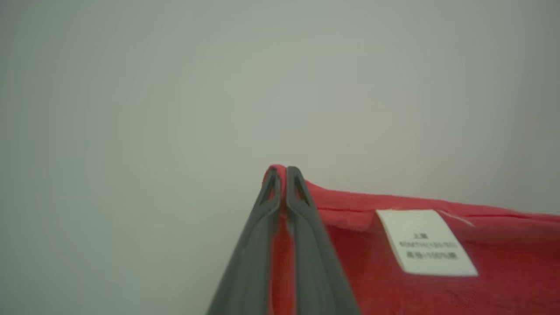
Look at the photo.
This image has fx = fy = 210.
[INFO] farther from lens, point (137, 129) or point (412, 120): Point (412, 120)
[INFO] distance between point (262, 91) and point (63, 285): 355 millimeters
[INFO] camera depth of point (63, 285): 255 millimeters
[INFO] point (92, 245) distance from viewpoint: 252 millimeters
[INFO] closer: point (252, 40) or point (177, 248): Point (252, 40)
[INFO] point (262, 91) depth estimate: 259 millimeters
